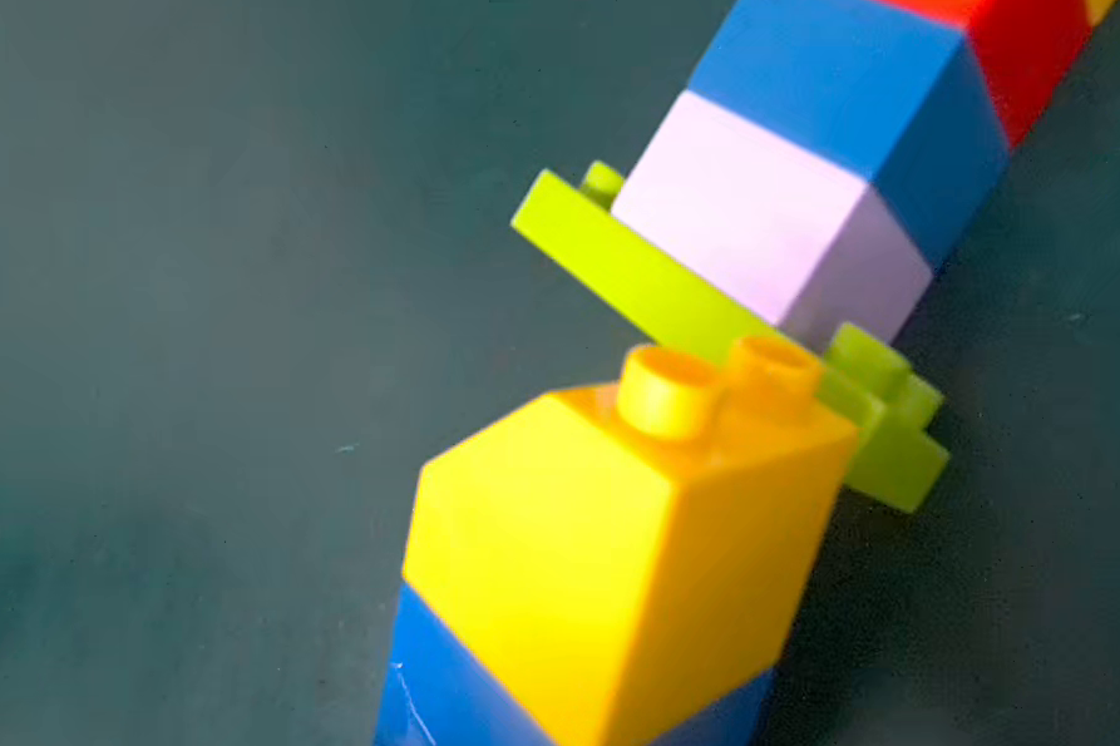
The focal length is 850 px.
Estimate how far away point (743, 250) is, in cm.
10.3
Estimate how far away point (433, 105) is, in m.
0.199
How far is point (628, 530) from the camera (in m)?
0.075
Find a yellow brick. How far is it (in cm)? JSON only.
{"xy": [616, 525], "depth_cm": 7.6}
